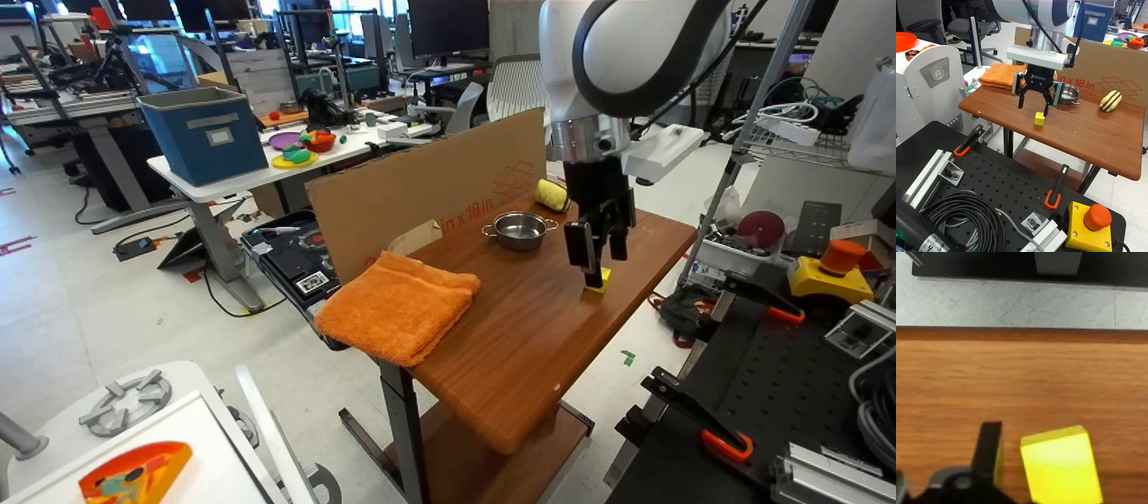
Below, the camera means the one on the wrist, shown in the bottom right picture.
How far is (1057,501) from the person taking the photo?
20.5 centimetres

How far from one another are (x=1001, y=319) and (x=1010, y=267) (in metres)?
0.11

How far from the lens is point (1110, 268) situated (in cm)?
92.9

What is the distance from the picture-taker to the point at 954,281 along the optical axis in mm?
991

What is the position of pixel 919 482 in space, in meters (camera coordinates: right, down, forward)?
(-0.051, 0.052, 0.227)

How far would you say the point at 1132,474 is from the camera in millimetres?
220

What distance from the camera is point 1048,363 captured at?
0.734 ft

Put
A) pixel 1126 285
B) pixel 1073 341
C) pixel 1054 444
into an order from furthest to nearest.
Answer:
pixel 1126 285 → pixel 1073 341 → pixel 1054 444

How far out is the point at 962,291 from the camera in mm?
990

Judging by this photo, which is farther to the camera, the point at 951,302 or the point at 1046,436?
the point at 951,302

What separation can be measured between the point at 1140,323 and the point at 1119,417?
77.7 cm

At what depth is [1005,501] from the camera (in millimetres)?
105

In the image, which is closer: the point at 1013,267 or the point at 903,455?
the point at 903,455

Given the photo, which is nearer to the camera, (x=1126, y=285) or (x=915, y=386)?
(x=915, y=386)

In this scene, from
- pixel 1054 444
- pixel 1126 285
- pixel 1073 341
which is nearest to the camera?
pixel 1054 444

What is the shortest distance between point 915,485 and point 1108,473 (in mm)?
96

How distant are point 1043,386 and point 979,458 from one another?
9.7 centimetres

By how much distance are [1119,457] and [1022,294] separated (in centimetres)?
79.1

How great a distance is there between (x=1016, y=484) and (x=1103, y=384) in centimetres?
6.6

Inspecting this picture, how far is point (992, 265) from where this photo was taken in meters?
0.96

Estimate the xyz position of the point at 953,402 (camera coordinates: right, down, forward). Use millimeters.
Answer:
(-34, 12, 227)

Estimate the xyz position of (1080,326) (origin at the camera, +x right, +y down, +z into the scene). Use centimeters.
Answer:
(12.5, -11.1, 96.9)

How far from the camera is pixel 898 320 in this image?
1004 mm
